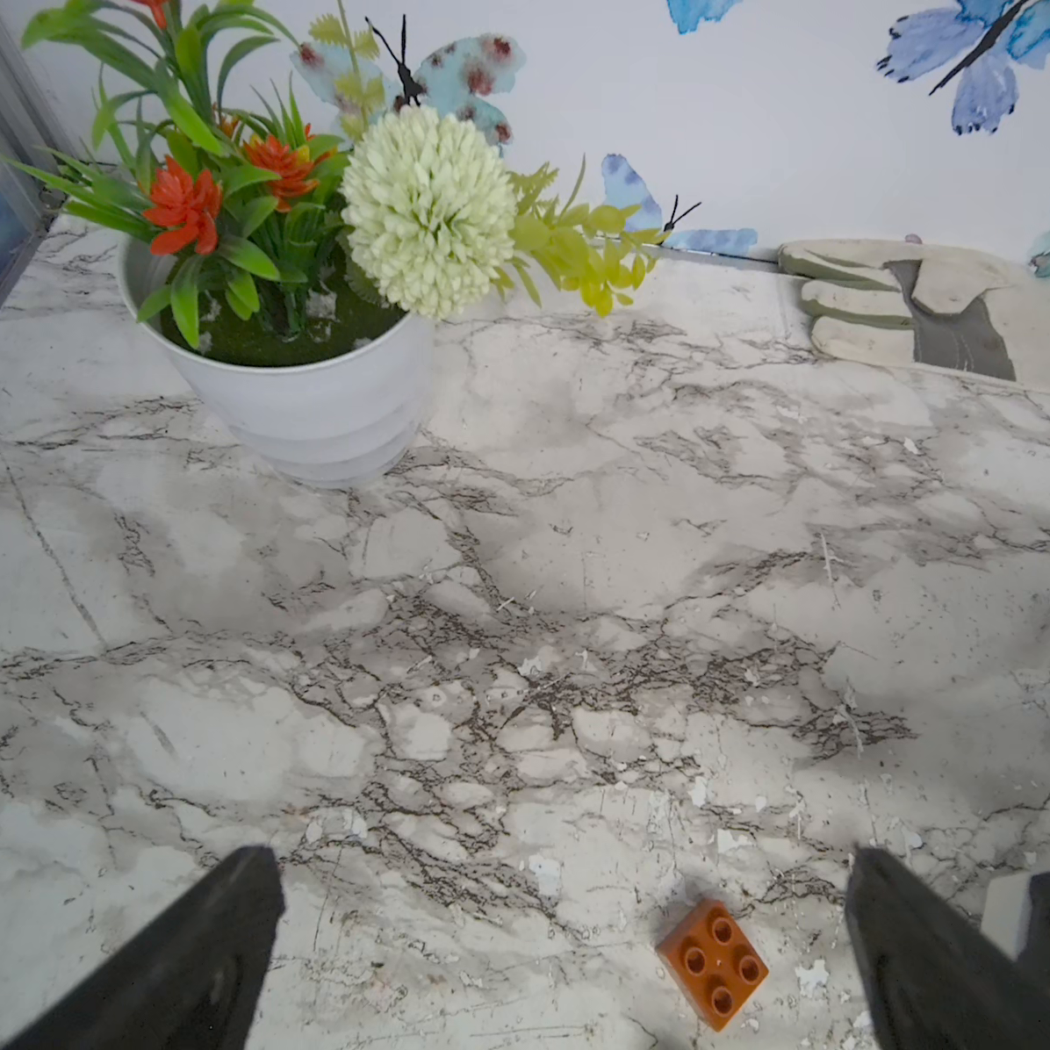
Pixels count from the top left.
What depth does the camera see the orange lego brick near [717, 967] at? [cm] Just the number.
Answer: 24.2
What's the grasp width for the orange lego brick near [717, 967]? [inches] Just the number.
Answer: 1.3
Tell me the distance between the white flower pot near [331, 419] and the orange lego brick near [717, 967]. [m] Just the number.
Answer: 0.270
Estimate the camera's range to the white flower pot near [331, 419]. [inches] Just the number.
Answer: 10.2
